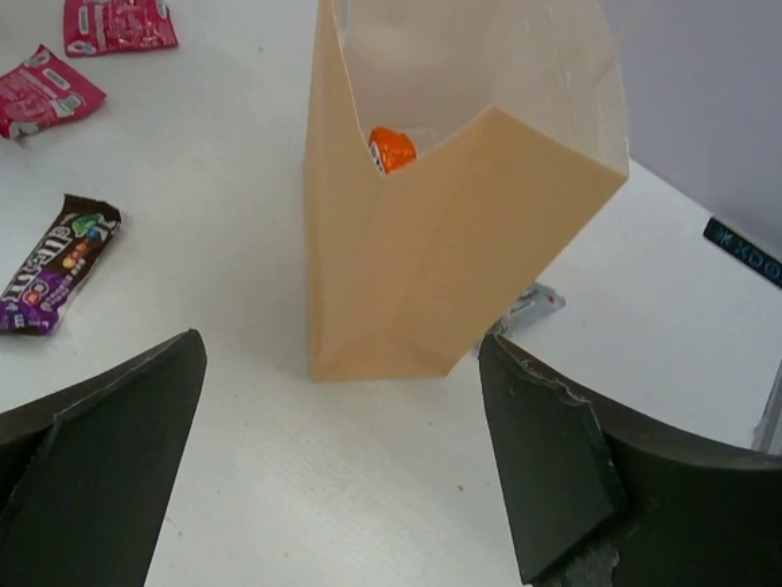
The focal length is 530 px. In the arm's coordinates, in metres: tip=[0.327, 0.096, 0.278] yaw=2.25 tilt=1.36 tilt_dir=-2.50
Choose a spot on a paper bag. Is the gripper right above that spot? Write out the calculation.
Paper bag: pixel (481, 57)
Spot straight below the gripper: (296, 473)
Gap right in the picture ≈ 0.102 m
Gap up in the picture ≈ 0.253 m
Picture right, in the arm's axes = (cos(yaw), sin(yaw)) = (cos(2.25), sin(2.25)) = (-0.628, 0.778)
Picture up, in the arm's axes = (-sin(yaw), cos(yaw)) = (-0.778, -0.628)
Move = gap right × picture right + gap up × picture up = 0.102 × (-0.628, 0.778) + 0.253 × (-0.778, -0.628) = (-0.261, -0.080) m
Target = tip + move = (0.327, 0.096) + (-0.261, -0.080) = (0.066, 0.016) m
Distance to move = √((-0.261)² + (-0.080)²) = 0.273 m
Lined up (within 0.02 m)? 0.273 ≥ 0.02, so no
